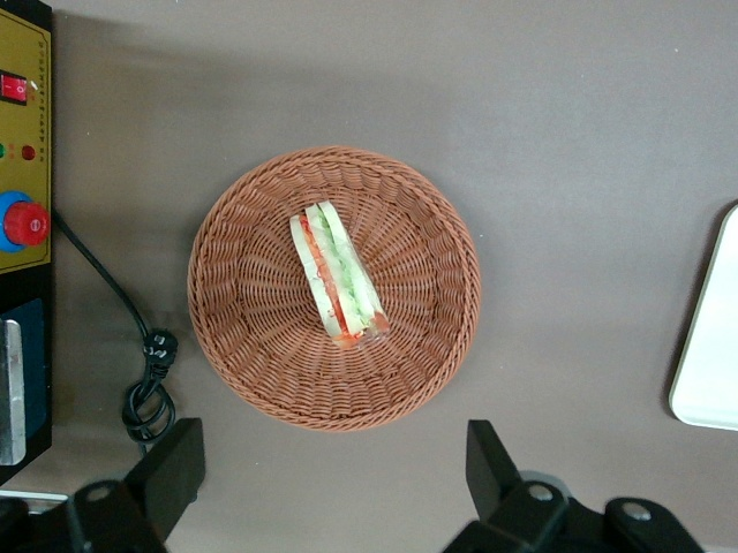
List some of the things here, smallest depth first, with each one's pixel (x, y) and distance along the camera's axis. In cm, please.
1. wrapped sandwich: [348, 304], 38.1 cm
2. yellow black control box: [25, 25], 41.4 cm
3. brown wicker basket: [255, 319], 49.7 cm
4. white tray: [705, 387], 51.6 cm

